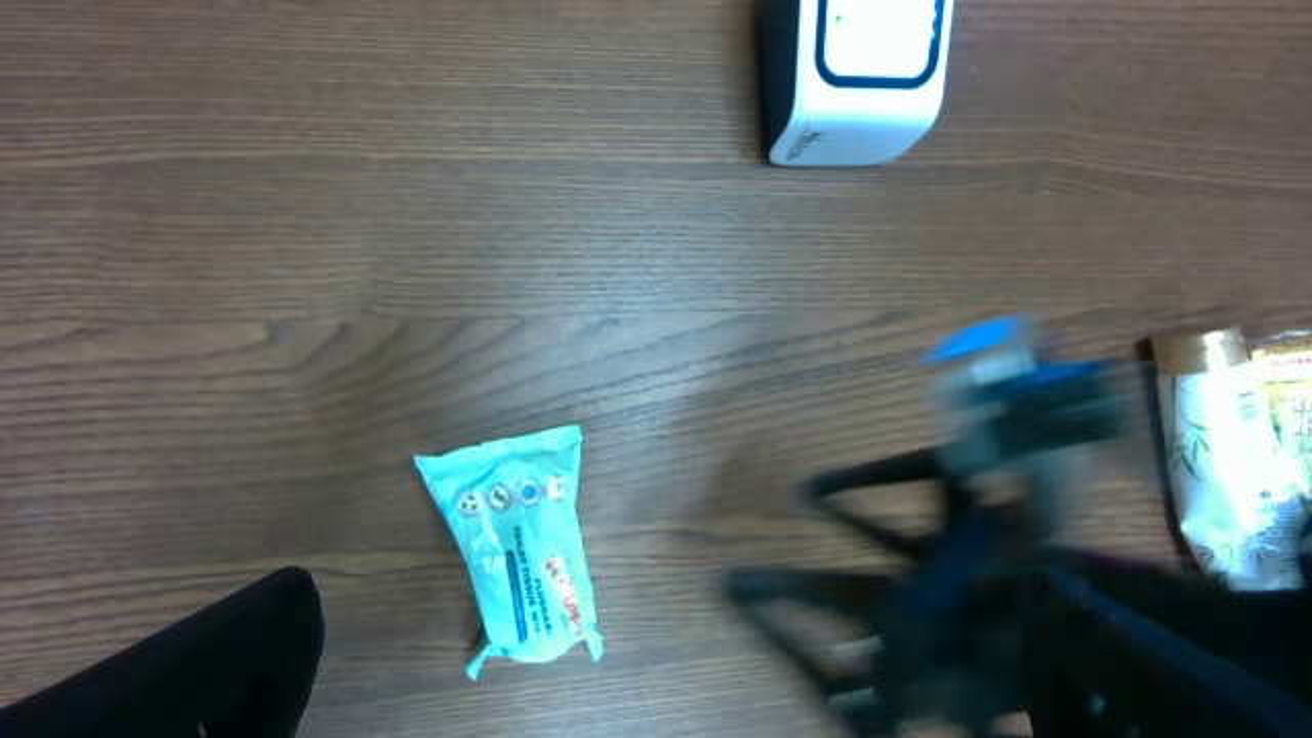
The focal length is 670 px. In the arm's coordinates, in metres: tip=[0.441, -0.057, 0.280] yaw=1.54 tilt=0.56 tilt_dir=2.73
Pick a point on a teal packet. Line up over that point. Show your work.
Teal packet: at (503, 482)
Where the gripper would land: (543, 462)
Gap right in the image ~ -0.021 m
Gap up in the image ~ -0.011 m
Image right, in the arm's axes = (cos(yaw), sin(yaw)) = (cos(1.54), sin(1.54)) = (0.031, 1.000)
Image up, in the arm's axes = (-sin(yaw), cos(yaw)) = (-1.000, 0.031)
Move = gap right * image right + gap up * image up = -0.021 * (0.031, 1.000) + (-0.011) * (-1.000, 0.031) = (0.010, -0.021) m
Target = tip + move = (0.441, -0.057) + (0.010, -0.021) = (0.451, -0.078) m
Distance to move = sqrt(0.010**2 + (-0.021)**2) = 0.023 m
Already lined up (within 0.02 m)? 0.023 >= 0.02, so no
